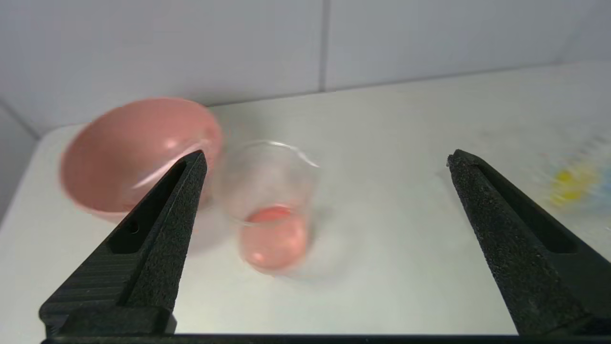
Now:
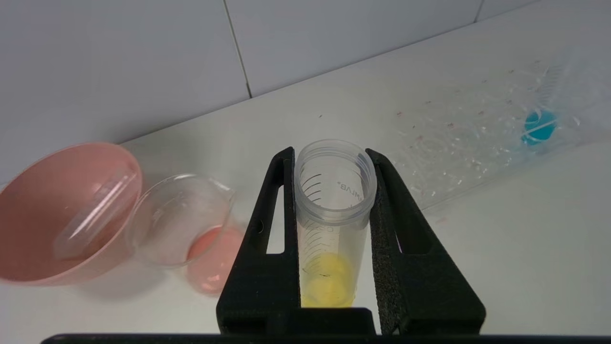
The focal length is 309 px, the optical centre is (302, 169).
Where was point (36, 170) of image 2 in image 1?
[122, 115]
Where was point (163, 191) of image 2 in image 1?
[250, 154]
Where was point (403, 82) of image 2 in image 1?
[479, 104]
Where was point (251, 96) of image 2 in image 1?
[322, 90]
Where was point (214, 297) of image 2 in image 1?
[266, 273]
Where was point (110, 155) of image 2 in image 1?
[191, 114]
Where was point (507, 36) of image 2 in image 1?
[594, 79]
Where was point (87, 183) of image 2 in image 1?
[161, 138]
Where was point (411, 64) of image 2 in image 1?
[488, 89]
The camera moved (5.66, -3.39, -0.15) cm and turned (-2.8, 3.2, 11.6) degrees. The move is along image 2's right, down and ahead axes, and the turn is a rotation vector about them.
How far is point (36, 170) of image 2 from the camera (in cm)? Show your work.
Same point in image 1: (122, 115)
Lens distortion: small
With the camera's turn undone = (122, 115) rotated by (2.8, -3.2, -11.6) degrees = (88, 138)
Shift in x = 88 - 36 = 52 px
Pixels from centre = 88 - 302 = -214 px
Depth = (focal length * move right - pixels from centre * move ahead) / shift = (309 * 5.66 - (-214) * (-0.15)) / 52 = (1748.94 - 32.1) / 52 = 1716.84 / 52 = 33.0 cm
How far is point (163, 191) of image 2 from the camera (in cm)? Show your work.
Same point in image 1: (250, 154)
Lens distortion: small
With the camera's turn undone = (250, 154) rotated by (2.8, -3.2, -11.6) degrees = (228, 151)
Shift in x = 228 - 163 = 65 px
Pixels from centre = 228 - 302 = -74 px
Depth = (focal length * move right - pixels from centre * move ahead) / shift = (309 * 5.66 - (-74) * (-0.15)) / 65 = (1748.94 - 11.1) / 65 = 1737.84 / 65 = 26.7 cm
